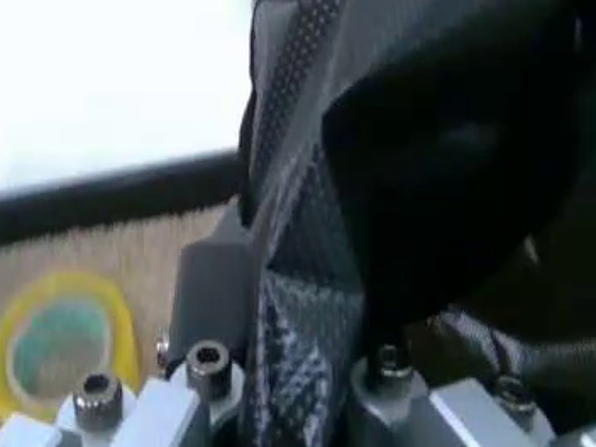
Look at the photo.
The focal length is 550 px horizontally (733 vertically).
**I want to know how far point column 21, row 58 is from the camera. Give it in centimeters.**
Around 41.6 cm.

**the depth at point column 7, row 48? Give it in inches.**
16.0 in or so.

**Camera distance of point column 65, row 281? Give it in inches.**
It's 18.0 in away.

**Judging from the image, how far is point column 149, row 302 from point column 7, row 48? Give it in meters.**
My estimate is 0.207 m.

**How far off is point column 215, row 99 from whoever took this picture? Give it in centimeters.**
The depth is 49.2 cm.

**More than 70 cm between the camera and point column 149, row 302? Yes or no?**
No.

